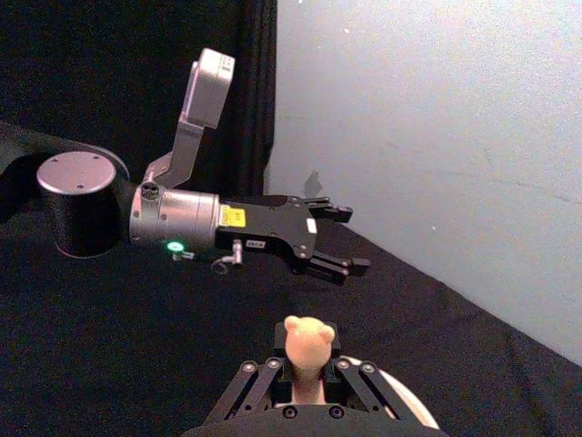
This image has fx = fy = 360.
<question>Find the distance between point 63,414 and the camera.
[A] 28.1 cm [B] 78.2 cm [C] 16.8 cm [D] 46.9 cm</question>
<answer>[A]</answer>
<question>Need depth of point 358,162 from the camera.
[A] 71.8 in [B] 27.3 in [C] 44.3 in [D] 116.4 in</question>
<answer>[B]</answer>
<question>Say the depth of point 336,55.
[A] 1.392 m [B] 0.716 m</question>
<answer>[B]</answer>
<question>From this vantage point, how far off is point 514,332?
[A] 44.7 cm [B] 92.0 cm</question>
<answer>[A]</answer>
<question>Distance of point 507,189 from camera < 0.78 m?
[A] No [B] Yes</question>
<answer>[B]</answer>
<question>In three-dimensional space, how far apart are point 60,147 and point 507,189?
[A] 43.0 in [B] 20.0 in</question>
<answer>[B]</answer>
